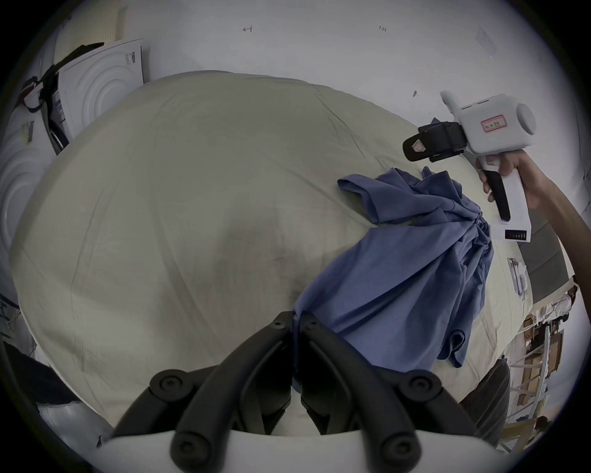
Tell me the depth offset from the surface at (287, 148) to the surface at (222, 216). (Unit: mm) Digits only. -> -72
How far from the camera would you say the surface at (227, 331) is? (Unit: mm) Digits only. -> 111
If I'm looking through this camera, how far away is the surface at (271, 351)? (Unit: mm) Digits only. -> 68
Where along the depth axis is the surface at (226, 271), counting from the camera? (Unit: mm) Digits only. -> 134
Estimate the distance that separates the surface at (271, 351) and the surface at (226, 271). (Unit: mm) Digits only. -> 84
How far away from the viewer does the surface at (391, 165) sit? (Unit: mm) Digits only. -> 281
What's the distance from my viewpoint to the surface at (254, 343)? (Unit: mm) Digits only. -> 70
